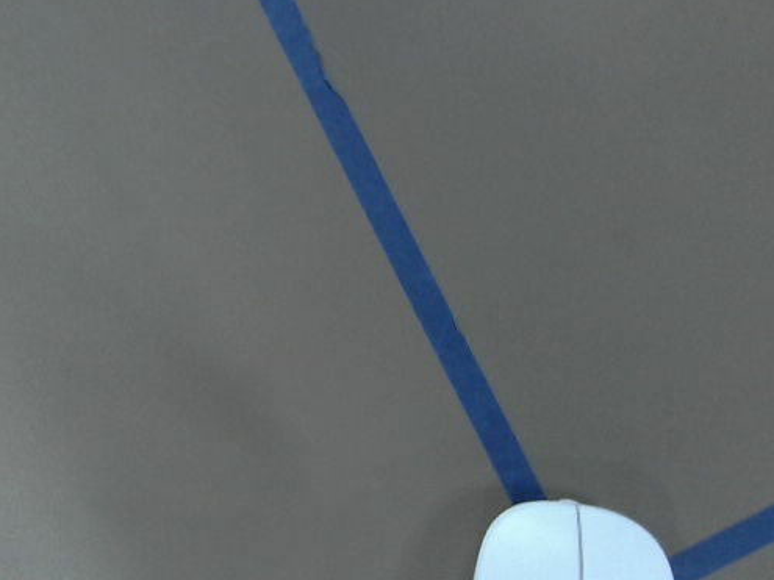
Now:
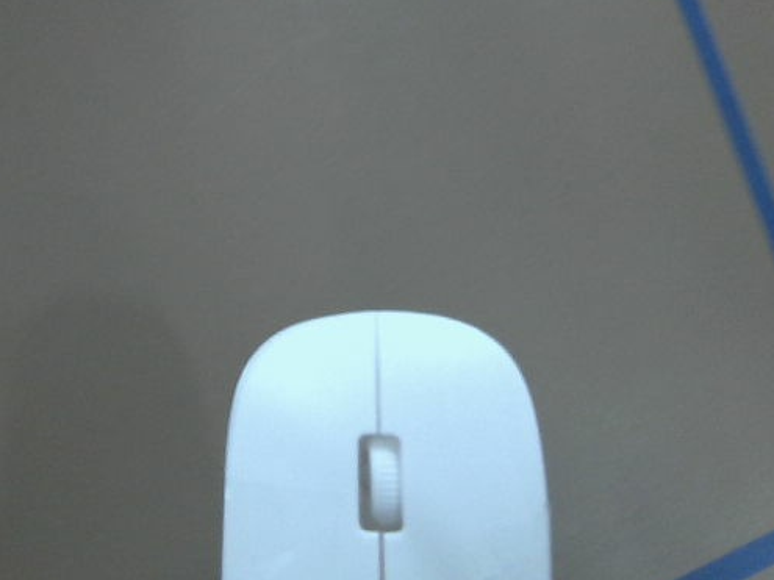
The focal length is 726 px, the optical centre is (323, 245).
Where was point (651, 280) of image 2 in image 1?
out of view
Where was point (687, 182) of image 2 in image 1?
out of view
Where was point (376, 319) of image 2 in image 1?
moved
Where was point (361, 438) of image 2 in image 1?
moved
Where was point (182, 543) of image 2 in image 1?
out of view
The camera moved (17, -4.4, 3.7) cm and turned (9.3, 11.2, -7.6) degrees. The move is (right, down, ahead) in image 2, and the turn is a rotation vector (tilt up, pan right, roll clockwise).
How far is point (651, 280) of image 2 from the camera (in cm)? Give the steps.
Same point in image 1: out of view, so can't triangulate
Estimated depth ≈ 25.5 cm
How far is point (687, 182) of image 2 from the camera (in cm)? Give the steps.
Same point in image 1: out of view, so can't triangulate
Estimated depth ≈ 26.5 cm
